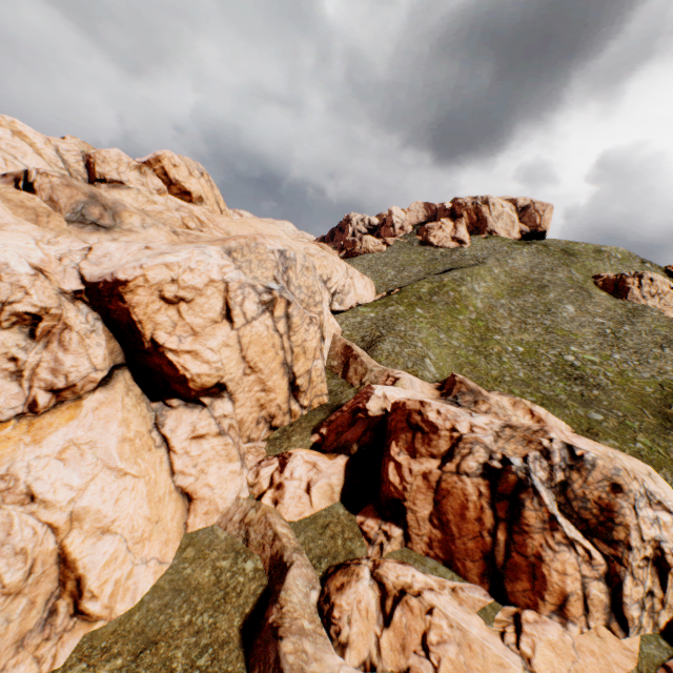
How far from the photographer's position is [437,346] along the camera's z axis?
42.4 meters

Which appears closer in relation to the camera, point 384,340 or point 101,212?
point 101,212

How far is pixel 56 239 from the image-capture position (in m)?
22.9

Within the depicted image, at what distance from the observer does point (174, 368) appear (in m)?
20.6

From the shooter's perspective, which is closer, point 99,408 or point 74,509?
point 74,509

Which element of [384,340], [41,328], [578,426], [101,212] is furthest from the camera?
[384,340]

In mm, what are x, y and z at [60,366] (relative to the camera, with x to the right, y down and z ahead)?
(-14625, 1588, 17828)

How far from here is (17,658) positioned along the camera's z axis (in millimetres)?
12641

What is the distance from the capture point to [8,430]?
16422mm

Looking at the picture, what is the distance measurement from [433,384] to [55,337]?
102 ft

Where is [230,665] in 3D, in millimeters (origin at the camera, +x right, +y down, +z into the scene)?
(-4142, 12878, 13188)

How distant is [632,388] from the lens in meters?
37.2

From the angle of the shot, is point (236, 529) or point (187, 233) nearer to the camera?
point (236, 529)

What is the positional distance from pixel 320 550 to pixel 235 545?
183 inches

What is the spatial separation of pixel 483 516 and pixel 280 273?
21425mm

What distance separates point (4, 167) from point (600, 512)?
4980 centimetres

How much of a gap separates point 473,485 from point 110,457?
63.1 ft

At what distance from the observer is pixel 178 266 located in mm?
20500

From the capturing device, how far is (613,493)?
17.1 metres

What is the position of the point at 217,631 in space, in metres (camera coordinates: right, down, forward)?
(-5.07, 12.53, 14.30)

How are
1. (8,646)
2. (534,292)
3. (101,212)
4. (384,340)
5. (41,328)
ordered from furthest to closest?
(534,292)
(384,340)
(101,212)
(41,328)
(8,646)

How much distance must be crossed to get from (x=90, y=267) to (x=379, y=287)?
54699mm

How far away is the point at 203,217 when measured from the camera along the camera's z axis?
39.2 meters
